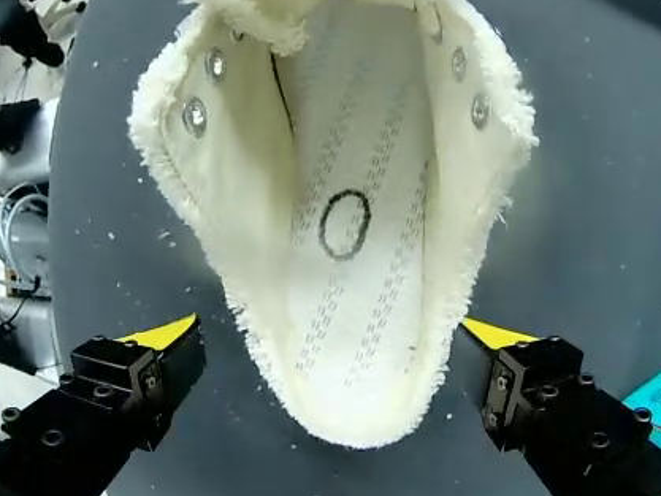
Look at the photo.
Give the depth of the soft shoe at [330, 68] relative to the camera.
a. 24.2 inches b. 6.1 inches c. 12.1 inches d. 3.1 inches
b. 6.1 inches
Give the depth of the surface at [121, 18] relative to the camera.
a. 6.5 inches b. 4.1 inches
a. 6.5 inches
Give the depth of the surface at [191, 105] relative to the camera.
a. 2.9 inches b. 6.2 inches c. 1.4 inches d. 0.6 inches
a. 2.9 inches
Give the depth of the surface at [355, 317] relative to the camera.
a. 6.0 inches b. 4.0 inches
a. 6.0 inches
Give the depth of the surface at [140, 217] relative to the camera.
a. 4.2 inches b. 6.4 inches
b. 6.4 inches
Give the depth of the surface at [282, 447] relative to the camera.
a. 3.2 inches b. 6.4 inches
b. 6.4 inches
